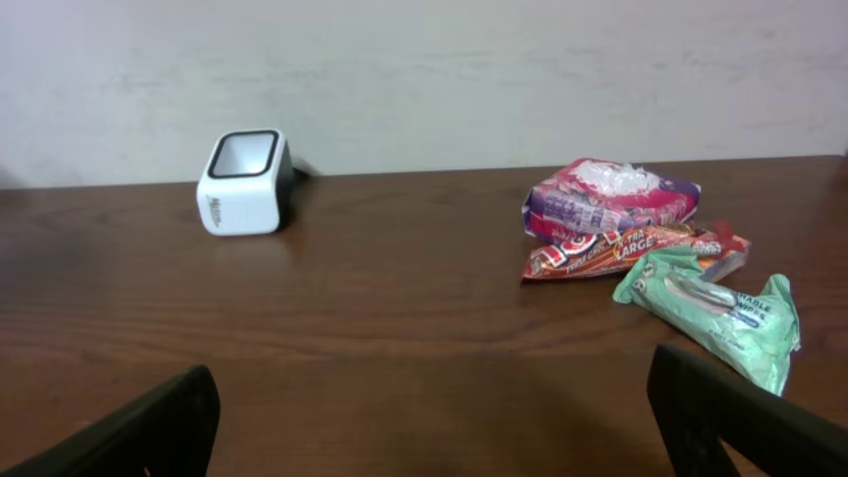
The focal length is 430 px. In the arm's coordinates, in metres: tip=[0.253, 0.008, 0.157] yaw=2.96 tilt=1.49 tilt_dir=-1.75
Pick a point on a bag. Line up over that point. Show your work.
Bag: pixel (612, 196)
Spot straight below the gripper: below the image
Gap right in the image ≈ 0.165 m
Gap up in the image ≈ 0.285 m
Image right, in the arm's axes = (cos(yaw), sin(yaw)) = (cos(2.96), sin(2.96)) = (-0.984, 0.181)
Image up, in the arm's axes = (-sin(yaw), cos(yaw)) = (-0.181, -0.984)
Move = gap right × image right + gap up × image up = 0.165 × (-0.984, 0.181) + 0.285 × (-0.181, -0.984) = (-0.214, -0.251) m
Goal = tip + move = (0.253, 0.008) + (-0.214, -0.251) = (0.039, -0.243) m
Length of the move = √((-0.214)² + (-0.251)²) = 0.330 m
Already lined up (within 0.02 m)? 0.330 ≥ 0.02, so no
